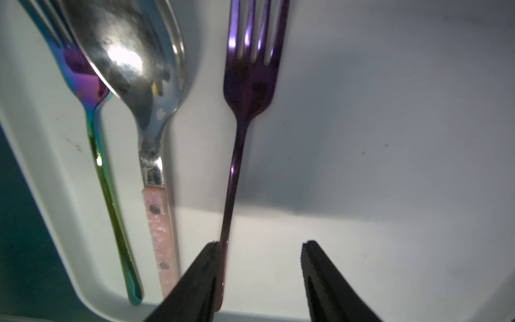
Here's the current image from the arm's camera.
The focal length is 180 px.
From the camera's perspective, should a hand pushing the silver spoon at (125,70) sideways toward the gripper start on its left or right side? Left.
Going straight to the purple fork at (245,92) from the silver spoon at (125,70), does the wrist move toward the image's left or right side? Right.
